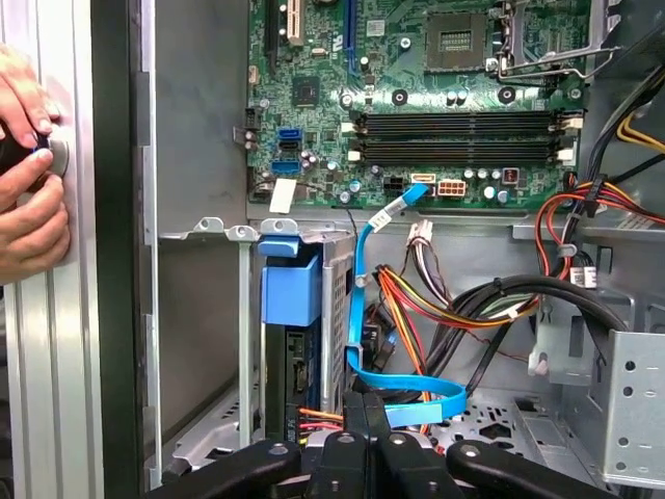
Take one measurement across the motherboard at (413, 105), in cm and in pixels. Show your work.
Physical size ≈ 24.5 cm
Edge pixels: (247, 105), (584, 105)
Size in the image = 584 − 247 = 337 px
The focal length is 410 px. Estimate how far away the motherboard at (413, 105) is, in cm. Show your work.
Distance from the camera = focal length × physical size / size in the image = 410 × 24.5 / 337 = 29.8 cm
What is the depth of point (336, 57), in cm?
31.0
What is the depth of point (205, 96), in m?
0.273
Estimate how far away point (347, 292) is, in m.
0.240
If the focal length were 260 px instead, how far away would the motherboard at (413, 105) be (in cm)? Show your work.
Distance from the camera = focal length × physical size / size in the image = 260 × 24.5 / 337 = 18.9 cm
